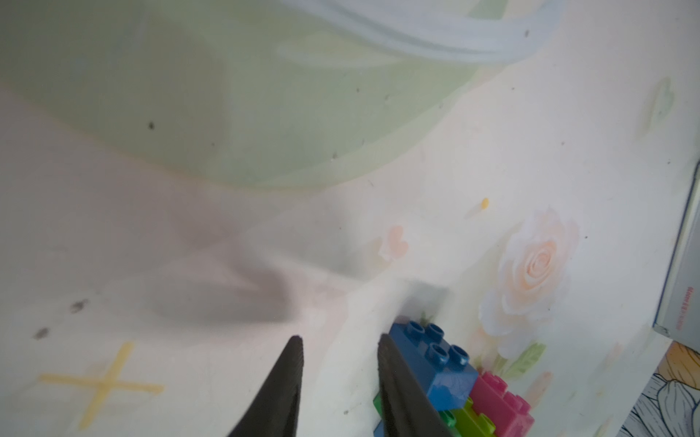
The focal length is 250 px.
1. I'm trying to aim at the lego at pixel [446, 375] — tell me the sideways and up/down shift.
Jog 0.047 m to the right and 0.025 m down.
2. Report the distance the lego at pixel [446, 375] lies ahead of the fingertips along the gripper's heading.
0.006 m along the approach axis.
